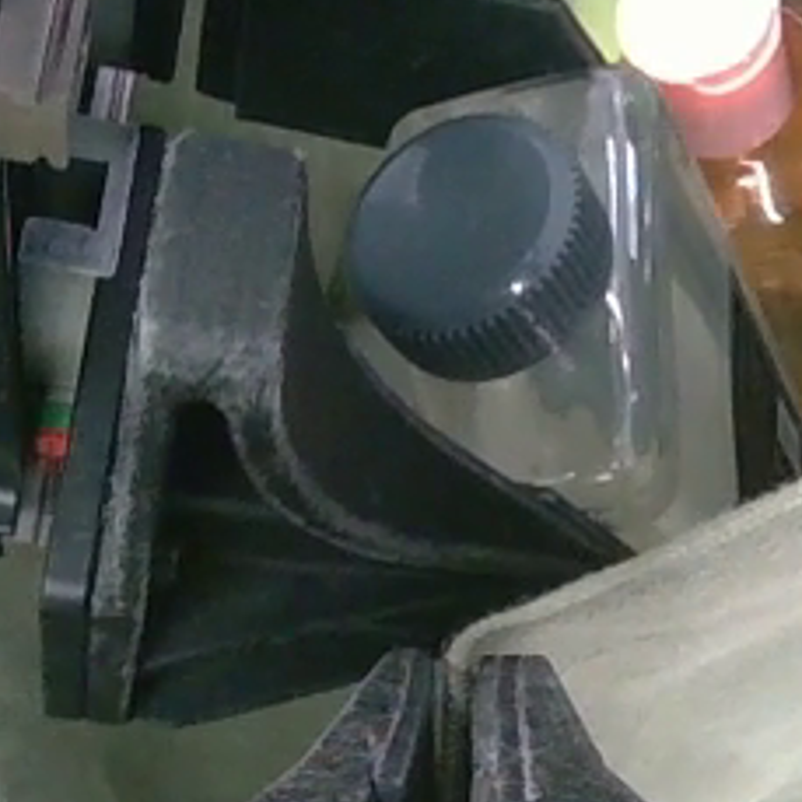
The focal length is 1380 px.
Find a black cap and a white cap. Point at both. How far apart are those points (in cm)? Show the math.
Black cap: pixel (485, 232), depth ~ 18.0 cm
White cap: pixel (702, 5), depth ~ 25.5 cm
Difference across the image ~ 6.9 cm
Depth difference = 25.5 - 18.0 = 7.5 cm
Distance = sqrt(difference across the image**2 + depth difference**2) = sqrt(6.9**2 + 7.5**2) = 10.2 cm
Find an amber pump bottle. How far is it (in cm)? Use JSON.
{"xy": [754, 75], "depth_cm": 25.4}
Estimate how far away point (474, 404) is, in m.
0.188
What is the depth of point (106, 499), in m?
0.146
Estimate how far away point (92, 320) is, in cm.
15.2
